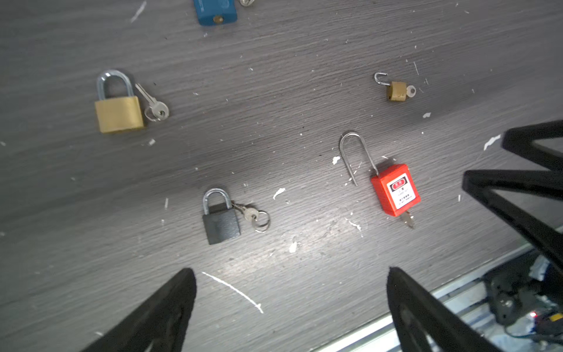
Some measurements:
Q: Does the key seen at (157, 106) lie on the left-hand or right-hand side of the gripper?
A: It's left for the key seen at (157, 106).
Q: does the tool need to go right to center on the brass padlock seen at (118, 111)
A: No.
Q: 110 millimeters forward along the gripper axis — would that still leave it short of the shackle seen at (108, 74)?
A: Yes.
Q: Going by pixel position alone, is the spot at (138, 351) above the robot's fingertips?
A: No.
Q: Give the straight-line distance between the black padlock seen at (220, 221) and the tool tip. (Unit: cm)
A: It's 12.2 centimeters.
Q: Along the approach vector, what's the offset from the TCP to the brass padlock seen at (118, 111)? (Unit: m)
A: About 0.122 meters along the axis.
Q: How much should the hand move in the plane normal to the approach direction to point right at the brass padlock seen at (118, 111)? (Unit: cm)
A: Go 15.3 centimeters left and 5.0 centimeters up.
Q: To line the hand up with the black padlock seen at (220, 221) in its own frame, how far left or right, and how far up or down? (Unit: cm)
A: Move the gripper 6.6 centimeters left and 4.4 centimeters down.
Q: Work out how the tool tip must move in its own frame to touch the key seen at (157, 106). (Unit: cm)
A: Measured from the fingertips in the gripper frame, the key seen at (157, 106) lies 12.5 centimeters left, 5.2 centimeters up and 13.5 centimeters forward.
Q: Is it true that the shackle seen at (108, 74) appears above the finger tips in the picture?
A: Yes.
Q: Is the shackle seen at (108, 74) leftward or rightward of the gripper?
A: Left, as far as I can tell.
